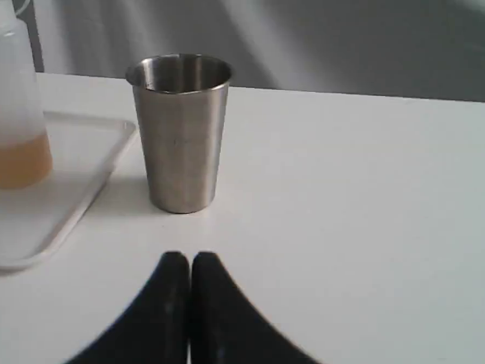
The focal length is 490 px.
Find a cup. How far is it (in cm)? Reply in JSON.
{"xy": [178, 82], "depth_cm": 46.7}
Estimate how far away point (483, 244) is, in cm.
43.2
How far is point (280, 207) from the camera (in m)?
0.469
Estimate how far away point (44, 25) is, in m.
1.388
